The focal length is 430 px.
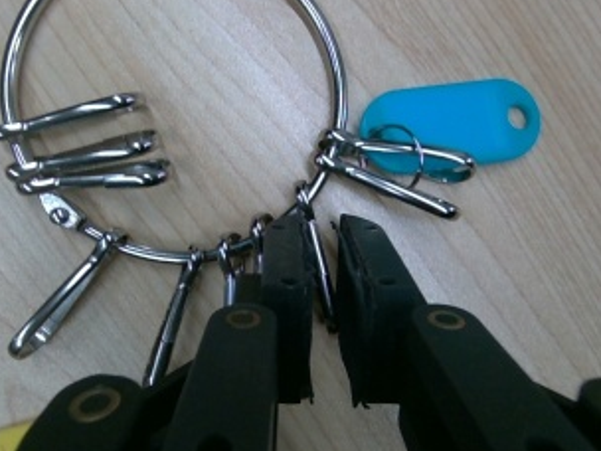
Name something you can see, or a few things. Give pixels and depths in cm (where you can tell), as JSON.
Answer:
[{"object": "key ring", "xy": [172, 125]}, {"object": "bench", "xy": [578, 283], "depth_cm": 11.7}]

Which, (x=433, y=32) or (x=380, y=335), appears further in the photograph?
(x=433, y=32)

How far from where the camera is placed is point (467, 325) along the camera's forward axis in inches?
2.76

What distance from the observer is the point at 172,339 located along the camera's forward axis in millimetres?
105

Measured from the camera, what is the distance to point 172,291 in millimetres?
109

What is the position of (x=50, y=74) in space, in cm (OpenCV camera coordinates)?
(-6.5, -3.9, 10.8)

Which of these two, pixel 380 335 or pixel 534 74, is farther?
pixel 534 74

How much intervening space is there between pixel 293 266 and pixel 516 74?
85 millimetres

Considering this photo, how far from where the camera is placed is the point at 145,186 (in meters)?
0.102

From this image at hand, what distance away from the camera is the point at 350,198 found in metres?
0.113

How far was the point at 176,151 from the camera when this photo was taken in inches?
4.34

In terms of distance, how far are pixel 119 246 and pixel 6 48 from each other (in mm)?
59

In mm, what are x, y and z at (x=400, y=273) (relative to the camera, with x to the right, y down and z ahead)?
(18, 9, 78)

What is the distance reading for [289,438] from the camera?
4.34 inches

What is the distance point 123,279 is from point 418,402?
0.077 meters

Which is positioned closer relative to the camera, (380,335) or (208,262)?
(380,335)

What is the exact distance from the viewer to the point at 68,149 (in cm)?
10.8

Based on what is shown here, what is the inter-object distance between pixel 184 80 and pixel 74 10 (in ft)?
0.112
